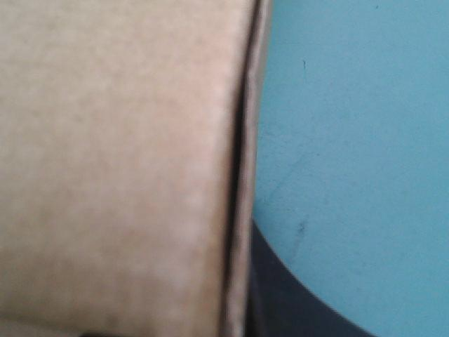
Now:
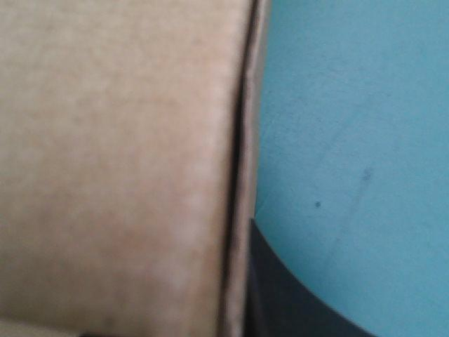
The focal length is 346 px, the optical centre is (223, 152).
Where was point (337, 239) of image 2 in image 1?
hidden
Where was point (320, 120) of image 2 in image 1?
[260, 178]
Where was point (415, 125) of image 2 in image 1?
[342, 181]
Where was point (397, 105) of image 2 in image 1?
[326, 164]
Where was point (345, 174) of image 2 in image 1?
[283, 227]
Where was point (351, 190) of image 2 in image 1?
[288, 242]
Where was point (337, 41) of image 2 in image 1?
[273, 109]
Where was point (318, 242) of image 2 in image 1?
hidden
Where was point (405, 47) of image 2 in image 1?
[331, 113]
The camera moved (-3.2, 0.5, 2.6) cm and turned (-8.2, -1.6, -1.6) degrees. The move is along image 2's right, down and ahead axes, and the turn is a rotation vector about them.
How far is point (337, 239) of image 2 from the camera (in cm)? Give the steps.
In image 1: hidden, so can't triangulate
Estimated depth ~ 22.7 cm
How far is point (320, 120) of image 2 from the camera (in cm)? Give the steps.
In image 1: (260, 178)
Lens distortion: small
Without the rotation = (260, 178) rotated by (8.2, 1.6, 1.6) degrees = (270, 130)
Disparity in x = 270 - 320 = -50 px
Pixels from centre = 270 - 223 = 47 px
Depth = (focal length * move right - pixels from centre * move ahead) / disparity = (346 * (-3.2) - 47 * 2.6) / (-50) = (-1107.2 - 122.2) / (-50) = -1229.4 / (-50) = 24.6 cm
